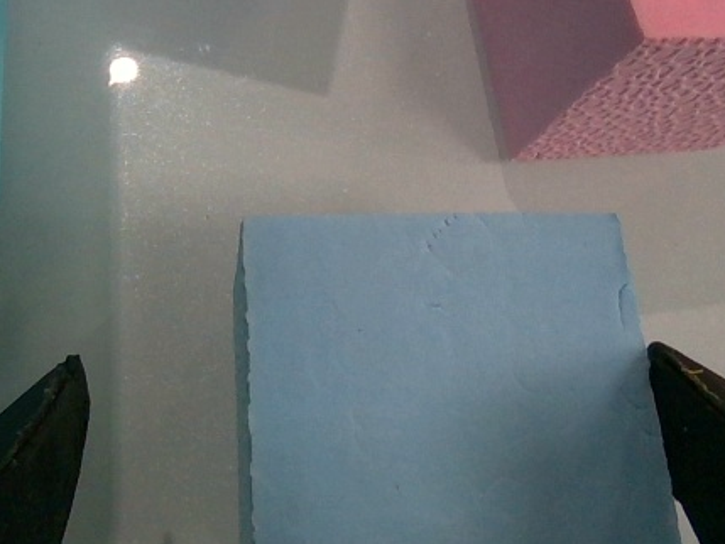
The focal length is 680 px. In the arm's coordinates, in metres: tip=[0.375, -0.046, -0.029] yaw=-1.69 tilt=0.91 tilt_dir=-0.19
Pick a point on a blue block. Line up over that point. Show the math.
Blue block: at (450, 443)
Spot straight below the gripper: (343, 351)
Offset right in the image ≈ 0.014 m
Offset up in the image ≈ -0.012 m
Image right, in the arm's axes = (cos(yaw), sin(yaw)) = (cos(-1.69), sin(-1.69)) = (-0.119, -0.993)
Image up, in the arm's axes = (-sin(yaw), cos(yaw)) = (0.993, -0.119)
Move = offset right × image right + offset up × image up = 0.014 × (-0.119, -0.993) + (-0.012) × (0.993, -0.119) = (-0.014, -0.012) m
Target = tip + move = (0.375, -0.046) + (-0.014, -0.012) = (0.361, -0.058) m
Distance to move = √((-0.014)² + (-0.012)²) = 0.018 m
Lined up before moving (within 0.02 m)? 0.018 < 0.02, so yes
